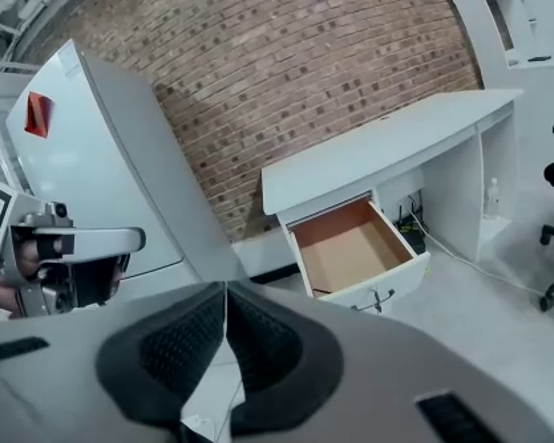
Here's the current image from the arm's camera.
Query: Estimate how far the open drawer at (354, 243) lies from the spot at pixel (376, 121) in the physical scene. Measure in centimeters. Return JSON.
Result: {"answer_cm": 76.4}
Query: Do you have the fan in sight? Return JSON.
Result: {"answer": false}
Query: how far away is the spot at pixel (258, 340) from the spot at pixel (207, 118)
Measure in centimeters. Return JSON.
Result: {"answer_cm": 113.1}
